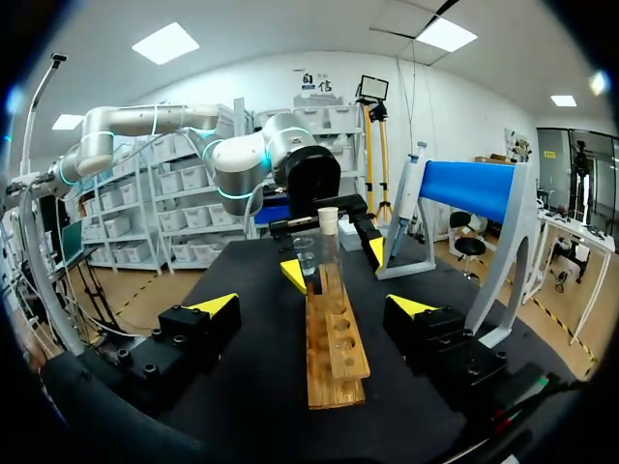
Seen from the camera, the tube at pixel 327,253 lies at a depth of 22 cm.
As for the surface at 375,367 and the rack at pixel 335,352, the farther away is the surface at 375,367.
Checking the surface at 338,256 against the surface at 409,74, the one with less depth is the surface at 338,256.
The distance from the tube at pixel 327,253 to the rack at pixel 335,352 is 11 cm.
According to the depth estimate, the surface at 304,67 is 199 cm from the camera.
